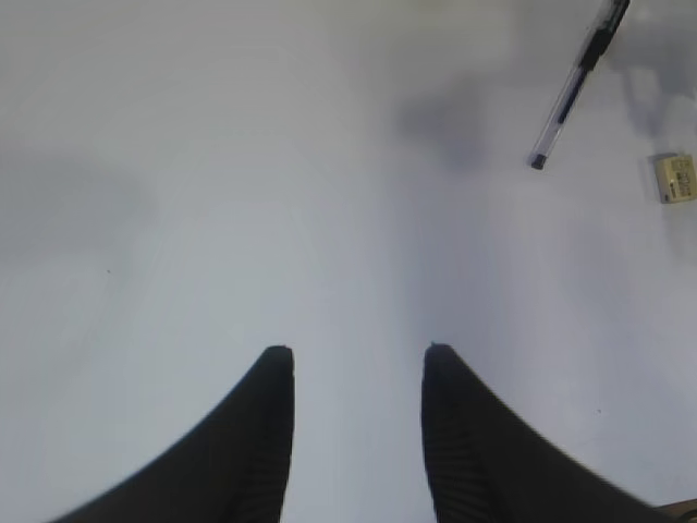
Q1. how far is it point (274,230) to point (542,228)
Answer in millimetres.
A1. 192 millimeters

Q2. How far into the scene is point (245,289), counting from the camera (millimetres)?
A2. 375 millimeters

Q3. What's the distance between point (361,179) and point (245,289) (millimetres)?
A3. 113 millimeters

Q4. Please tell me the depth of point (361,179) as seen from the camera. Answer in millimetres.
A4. 385 millimeters

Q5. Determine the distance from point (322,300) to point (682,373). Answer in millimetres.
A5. 260 millimeters

